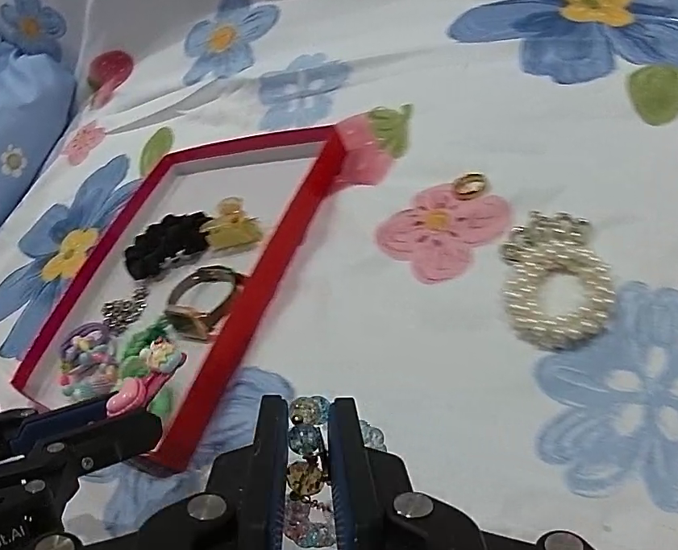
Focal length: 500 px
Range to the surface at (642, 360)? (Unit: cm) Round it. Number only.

19

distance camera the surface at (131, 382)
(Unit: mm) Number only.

195

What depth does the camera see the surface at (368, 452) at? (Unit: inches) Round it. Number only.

4

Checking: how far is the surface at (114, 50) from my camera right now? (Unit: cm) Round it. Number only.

64

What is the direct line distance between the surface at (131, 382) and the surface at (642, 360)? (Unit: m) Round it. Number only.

0.23

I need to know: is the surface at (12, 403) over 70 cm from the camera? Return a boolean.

False

